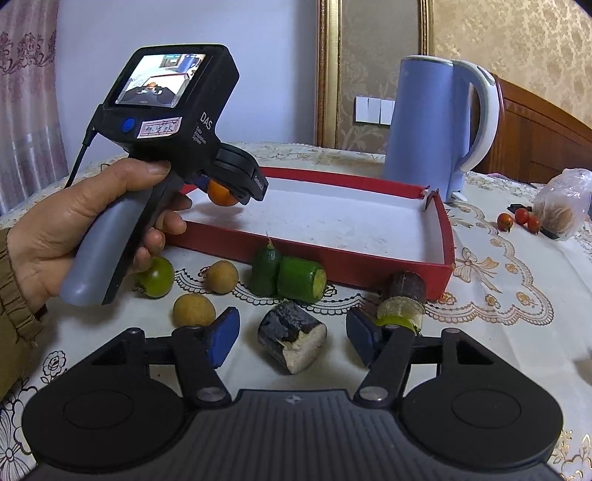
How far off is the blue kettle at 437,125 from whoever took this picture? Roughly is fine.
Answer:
~34 centimeters
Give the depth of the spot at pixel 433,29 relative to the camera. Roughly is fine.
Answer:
~65 centimeters
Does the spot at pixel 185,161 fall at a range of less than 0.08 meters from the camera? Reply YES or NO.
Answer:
NO
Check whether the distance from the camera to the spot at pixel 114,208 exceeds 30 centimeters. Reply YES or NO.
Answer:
NO
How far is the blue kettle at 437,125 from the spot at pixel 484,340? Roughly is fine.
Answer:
~31 centimeters
